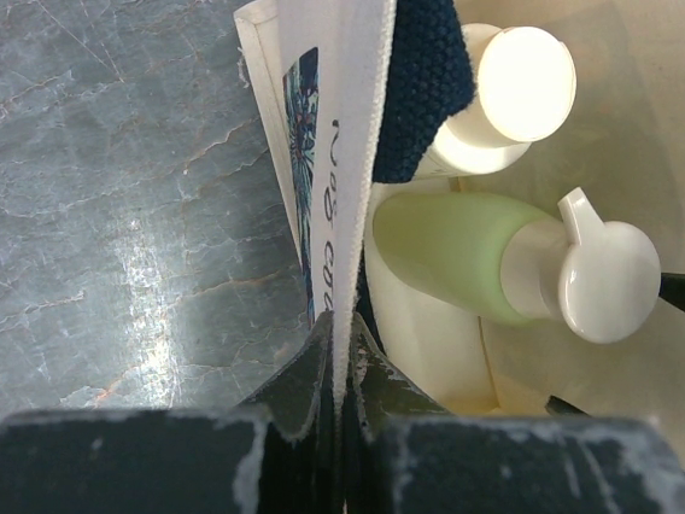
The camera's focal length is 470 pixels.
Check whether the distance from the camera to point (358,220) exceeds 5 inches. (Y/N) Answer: N
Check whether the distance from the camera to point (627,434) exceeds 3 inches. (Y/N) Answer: N
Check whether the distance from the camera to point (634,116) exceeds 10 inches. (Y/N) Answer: N
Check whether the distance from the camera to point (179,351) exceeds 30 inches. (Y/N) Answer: N
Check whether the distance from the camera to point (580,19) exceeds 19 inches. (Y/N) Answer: N
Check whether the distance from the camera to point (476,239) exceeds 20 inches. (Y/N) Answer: N
